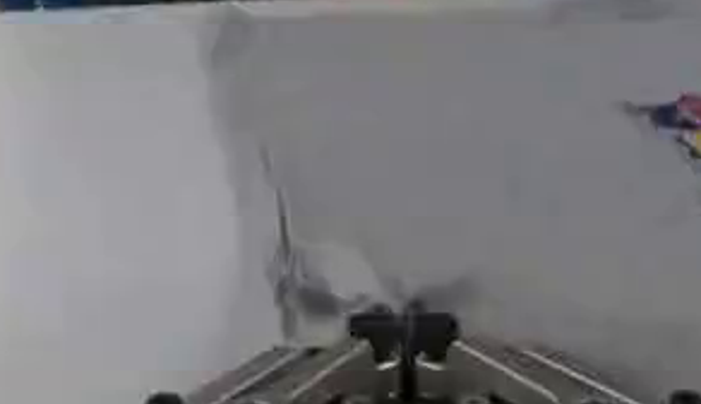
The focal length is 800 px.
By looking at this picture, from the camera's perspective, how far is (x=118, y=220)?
41.6cm

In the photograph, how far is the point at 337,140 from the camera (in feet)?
1.591

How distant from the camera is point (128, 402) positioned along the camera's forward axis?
0.324 meters

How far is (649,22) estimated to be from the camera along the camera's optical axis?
0.648 m

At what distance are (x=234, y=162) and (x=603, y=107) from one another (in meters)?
0.250

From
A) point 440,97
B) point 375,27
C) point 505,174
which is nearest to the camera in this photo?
point 505,174

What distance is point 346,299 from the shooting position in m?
0.373

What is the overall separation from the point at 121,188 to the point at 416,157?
0.559 ft

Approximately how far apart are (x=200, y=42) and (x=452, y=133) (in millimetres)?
214

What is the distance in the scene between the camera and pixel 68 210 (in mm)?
422

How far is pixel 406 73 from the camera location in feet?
1.832

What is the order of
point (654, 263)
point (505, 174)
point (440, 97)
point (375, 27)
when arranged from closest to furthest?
1. point (654, 263)
2. point (505, 174)
3. point (440, 97)
4. point (375, 27)

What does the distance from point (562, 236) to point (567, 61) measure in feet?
0.706

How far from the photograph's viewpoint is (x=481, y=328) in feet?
1.184

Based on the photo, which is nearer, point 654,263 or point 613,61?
point 654,263

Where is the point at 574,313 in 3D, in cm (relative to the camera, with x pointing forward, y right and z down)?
(37.0, 10.3, 5.1)

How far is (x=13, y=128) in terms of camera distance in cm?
48.4

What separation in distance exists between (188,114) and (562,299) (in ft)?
0.852

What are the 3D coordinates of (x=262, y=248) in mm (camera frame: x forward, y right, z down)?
(402, -44, 23)

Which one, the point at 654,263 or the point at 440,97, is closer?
the point at 654,263

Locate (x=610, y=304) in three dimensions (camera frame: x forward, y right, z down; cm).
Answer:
(37.7, 12.3, 4.7)

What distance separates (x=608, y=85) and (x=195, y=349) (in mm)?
354
